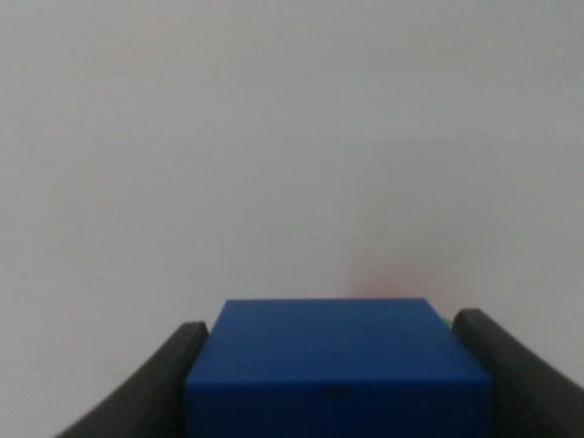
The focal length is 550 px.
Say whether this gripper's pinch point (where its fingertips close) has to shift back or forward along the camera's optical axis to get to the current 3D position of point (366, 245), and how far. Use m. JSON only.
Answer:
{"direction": "forward", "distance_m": 0.203}

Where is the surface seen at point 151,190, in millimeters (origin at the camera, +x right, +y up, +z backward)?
(-81, 17, -324)

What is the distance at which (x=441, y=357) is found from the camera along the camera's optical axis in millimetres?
113

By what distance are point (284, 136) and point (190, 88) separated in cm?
6.3

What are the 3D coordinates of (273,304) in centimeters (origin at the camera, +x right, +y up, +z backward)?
(-0.5, -2.4, -15.5)

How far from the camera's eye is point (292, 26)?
330 millimetres

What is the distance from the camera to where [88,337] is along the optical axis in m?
0.323

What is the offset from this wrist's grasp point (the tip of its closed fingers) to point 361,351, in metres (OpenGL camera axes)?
(0.005, 0.002, -0.001)

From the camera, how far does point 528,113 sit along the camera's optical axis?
0.334m

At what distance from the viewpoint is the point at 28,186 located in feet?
1.060

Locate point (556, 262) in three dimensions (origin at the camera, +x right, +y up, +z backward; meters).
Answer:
(0.159, -0.026, -0.326)

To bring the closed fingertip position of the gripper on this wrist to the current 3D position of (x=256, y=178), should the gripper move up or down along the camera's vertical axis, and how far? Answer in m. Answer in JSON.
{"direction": "up", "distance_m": 0.055}

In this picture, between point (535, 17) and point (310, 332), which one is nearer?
point (310, 332)

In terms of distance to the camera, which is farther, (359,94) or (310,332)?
(359,94)

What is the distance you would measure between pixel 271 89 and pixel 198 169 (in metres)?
0.064

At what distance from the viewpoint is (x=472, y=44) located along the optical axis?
333 mm

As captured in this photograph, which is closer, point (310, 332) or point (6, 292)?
point (310, 332)

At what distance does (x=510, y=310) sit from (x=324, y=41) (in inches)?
7.69

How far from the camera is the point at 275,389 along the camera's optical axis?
0.106 m

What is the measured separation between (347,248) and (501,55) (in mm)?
154

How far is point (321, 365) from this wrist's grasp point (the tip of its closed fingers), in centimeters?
0.8

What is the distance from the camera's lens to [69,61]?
1.066ft

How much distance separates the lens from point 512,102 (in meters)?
0.335

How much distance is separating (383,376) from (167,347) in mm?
42

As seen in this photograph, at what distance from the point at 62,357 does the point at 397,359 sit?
0.856 feet
